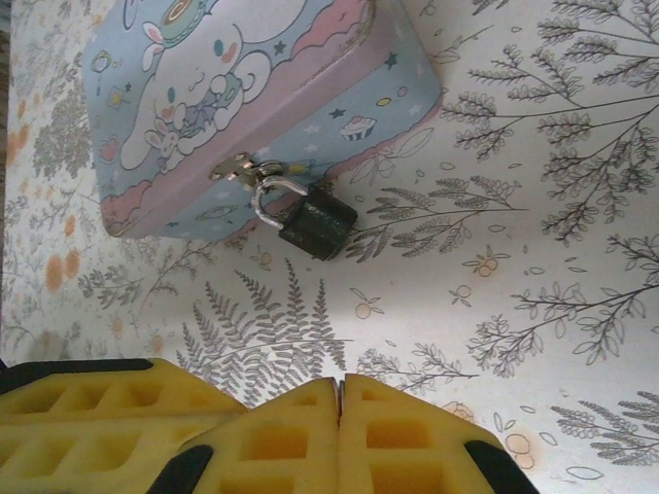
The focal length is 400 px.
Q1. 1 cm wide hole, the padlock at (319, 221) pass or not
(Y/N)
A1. N.

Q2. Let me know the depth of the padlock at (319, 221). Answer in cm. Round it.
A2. 20

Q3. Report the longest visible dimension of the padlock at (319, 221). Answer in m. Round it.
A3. 0.05

